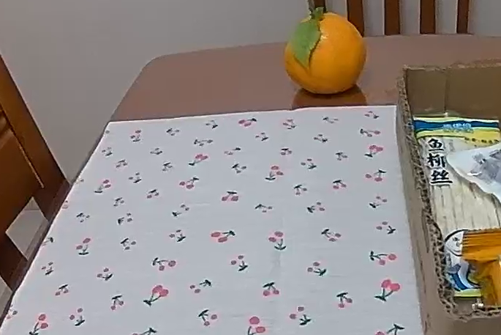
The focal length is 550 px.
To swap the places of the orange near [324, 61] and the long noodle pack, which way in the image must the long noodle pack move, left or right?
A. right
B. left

B

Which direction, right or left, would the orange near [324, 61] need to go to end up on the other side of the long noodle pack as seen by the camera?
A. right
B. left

A

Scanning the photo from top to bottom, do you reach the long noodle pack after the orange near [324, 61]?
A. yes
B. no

A

